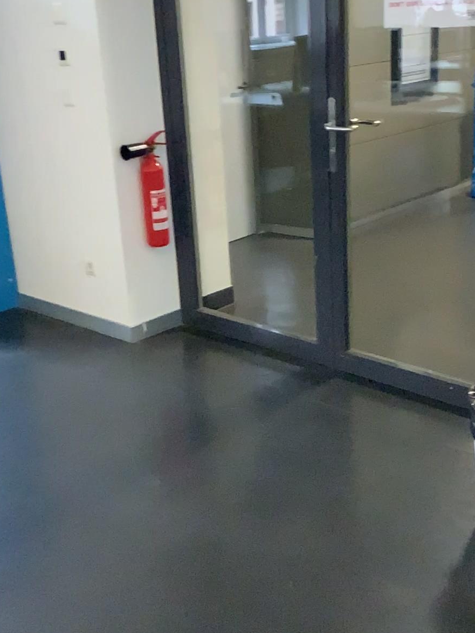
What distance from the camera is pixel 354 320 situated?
407 centimetres

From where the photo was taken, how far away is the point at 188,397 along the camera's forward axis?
347 centimetres

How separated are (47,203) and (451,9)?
2.24 metres

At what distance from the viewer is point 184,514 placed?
2.68m

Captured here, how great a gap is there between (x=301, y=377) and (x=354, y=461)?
73 centimetres

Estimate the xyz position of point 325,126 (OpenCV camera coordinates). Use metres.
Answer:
(0.35, -0.74, 3.34)

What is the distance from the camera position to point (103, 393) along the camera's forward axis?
3.56 metres

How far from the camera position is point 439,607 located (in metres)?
2.20

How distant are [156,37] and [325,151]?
1.02 metres

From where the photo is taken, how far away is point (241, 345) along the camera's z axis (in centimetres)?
390

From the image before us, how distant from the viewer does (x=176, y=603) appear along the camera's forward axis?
2.29 metres

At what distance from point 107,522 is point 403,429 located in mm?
1108

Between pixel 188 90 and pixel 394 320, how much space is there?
1449mm

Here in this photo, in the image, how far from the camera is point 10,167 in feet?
14.5

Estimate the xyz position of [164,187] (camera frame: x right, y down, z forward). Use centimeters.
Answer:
(-34, -60, 401)

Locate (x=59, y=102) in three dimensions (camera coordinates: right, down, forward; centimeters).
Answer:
(-83, -99, 399)

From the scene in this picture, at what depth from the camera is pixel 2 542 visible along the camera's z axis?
2.59 meters
